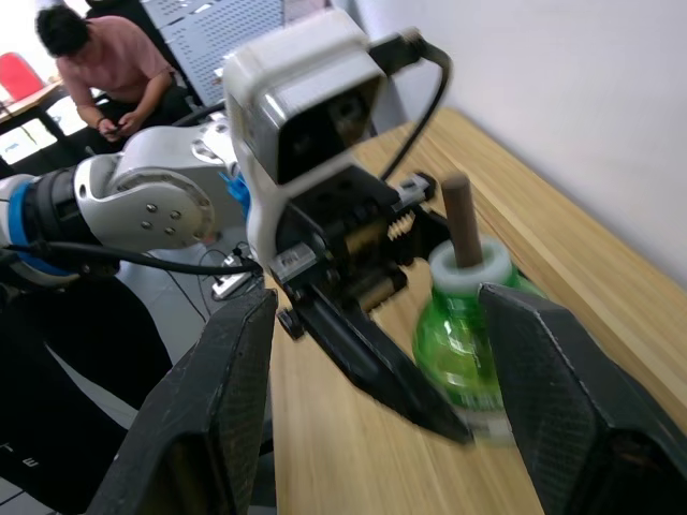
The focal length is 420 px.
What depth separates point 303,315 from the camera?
163 mm

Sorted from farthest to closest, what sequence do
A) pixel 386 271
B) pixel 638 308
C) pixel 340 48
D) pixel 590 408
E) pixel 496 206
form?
pixel 496 206 → pixel 638 308 → pixel 386 271 → pixel 340 48 → pixel 590 408

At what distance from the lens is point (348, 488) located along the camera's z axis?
262 millimetres

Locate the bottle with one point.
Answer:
(467, 321)

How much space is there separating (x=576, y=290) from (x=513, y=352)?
0.840ft

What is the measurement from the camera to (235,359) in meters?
0.069

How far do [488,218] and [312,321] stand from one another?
0.278 m

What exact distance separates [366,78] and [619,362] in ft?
0.794

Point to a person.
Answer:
[97,63]

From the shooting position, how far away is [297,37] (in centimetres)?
12.3

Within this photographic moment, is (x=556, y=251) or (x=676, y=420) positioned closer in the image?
(x=676, y=420)

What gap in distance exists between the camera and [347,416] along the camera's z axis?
299 millimetres

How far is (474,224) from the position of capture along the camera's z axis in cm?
15.1

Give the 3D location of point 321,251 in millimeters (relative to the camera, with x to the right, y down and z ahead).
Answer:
(-7, -3, 155)

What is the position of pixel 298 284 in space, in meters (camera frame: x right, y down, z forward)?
(-0.016, 0.010, 0.156)

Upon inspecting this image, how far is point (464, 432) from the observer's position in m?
0.123

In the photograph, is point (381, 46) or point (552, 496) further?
point (381, 46)

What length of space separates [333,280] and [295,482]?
0.595 feet

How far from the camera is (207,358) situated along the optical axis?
70 millimetres
